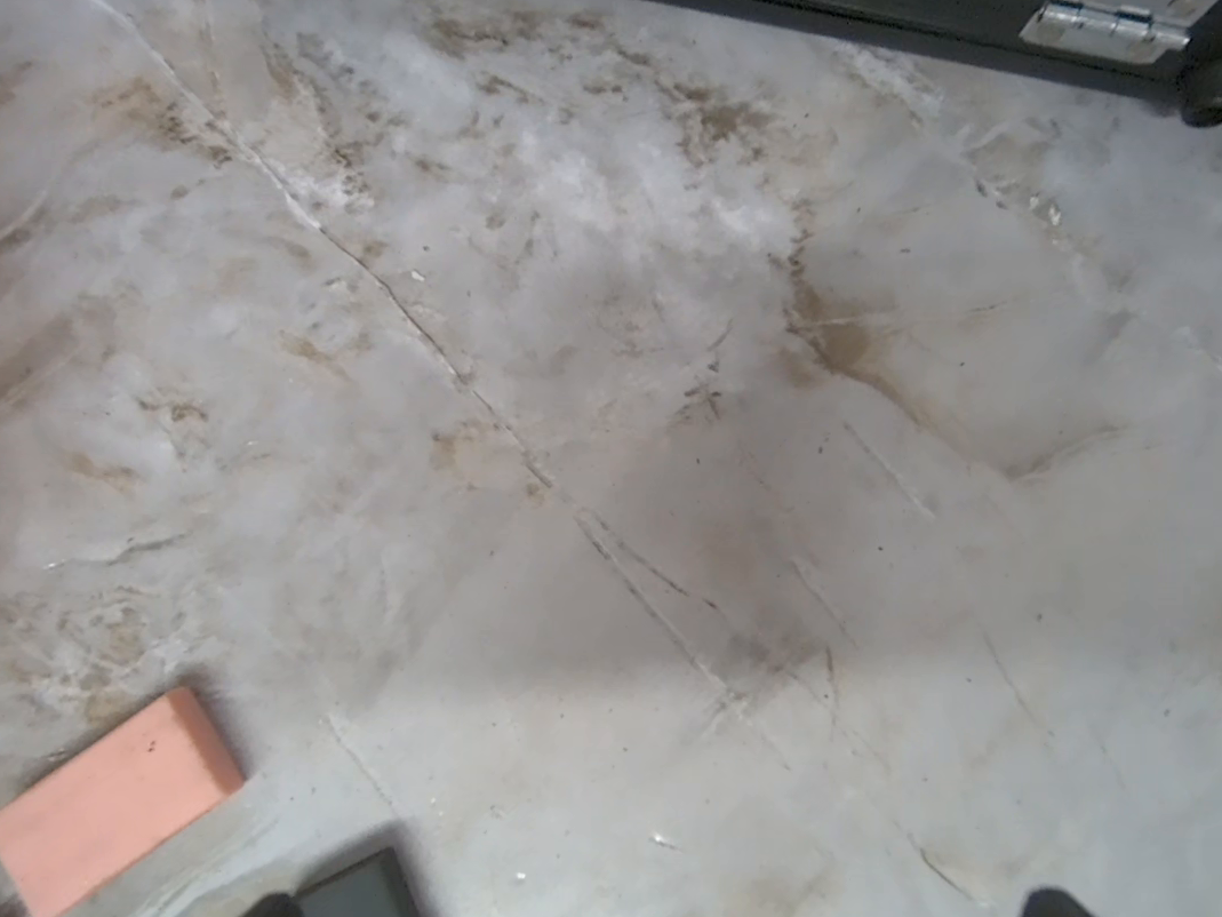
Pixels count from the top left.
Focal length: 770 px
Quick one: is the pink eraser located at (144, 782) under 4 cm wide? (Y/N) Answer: Y
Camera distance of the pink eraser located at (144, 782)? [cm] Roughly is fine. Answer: about 16 cm
